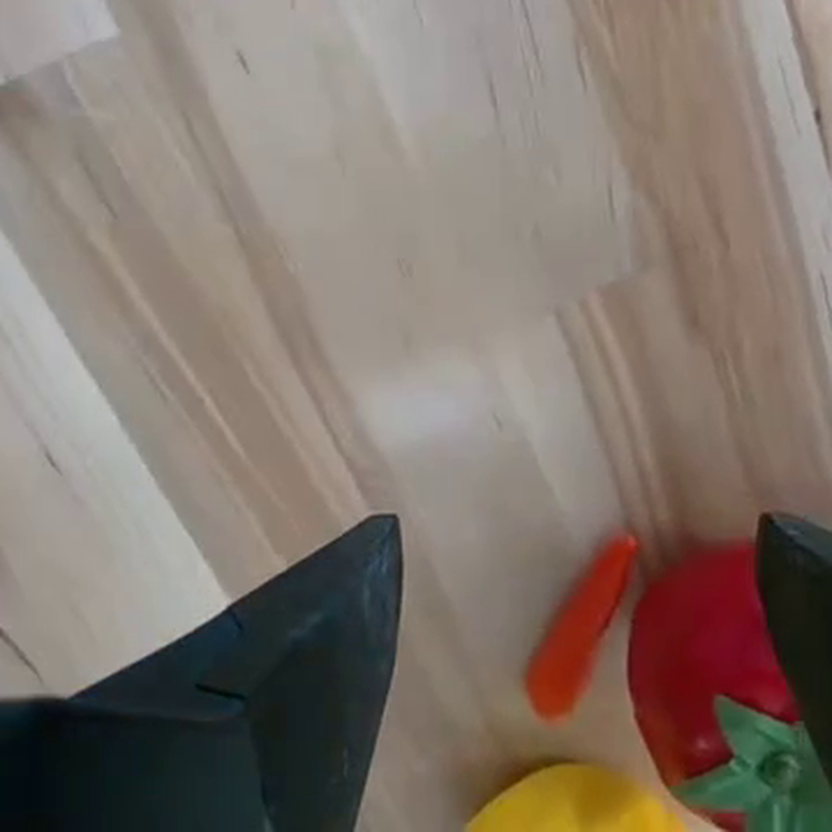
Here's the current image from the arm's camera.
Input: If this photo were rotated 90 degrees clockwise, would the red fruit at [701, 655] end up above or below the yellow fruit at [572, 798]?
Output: below
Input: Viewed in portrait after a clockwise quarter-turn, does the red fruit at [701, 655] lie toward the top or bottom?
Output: bottom
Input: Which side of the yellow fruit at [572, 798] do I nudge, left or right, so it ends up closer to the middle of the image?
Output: right
